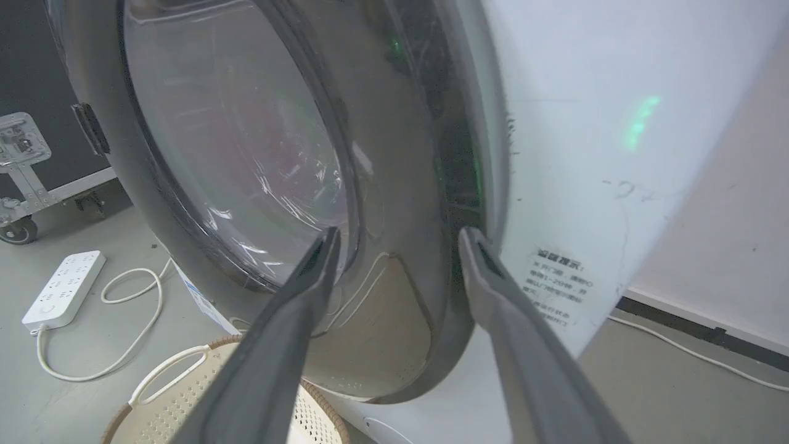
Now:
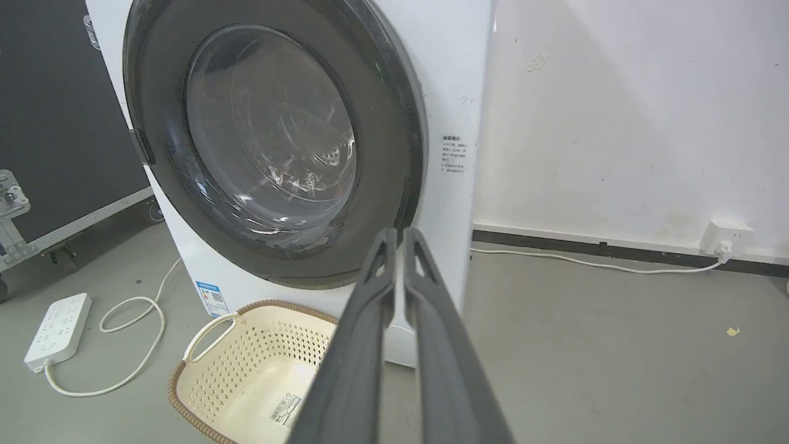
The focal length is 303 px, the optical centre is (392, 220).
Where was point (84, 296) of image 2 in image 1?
[97, 254]
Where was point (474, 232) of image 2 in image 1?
hidden
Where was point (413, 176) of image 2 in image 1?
[446, 333]
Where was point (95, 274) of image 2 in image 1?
[119, 227]
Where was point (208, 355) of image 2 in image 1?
[161, 397]
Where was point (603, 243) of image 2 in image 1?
[720, 329]
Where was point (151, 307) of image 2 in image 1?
[154, 283]
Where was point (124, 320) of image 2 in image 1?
[126, 293]
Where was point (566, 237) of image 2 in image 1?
[667, 308]
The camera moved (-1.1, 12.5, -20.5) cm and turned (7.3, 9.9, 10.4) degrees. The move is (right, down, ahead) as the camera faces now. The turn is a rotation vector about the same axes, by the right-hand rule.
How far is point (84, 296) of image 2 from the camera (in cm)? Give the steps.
Match in image 1: (97, 254)
Lens distortion: too large to triangulate
Depth ≈ 83.4 cm
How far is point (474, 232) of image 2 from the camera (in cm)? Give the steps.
Match in image 1: hidden, so can't triangulate
Depth ≈ 101.6 cm
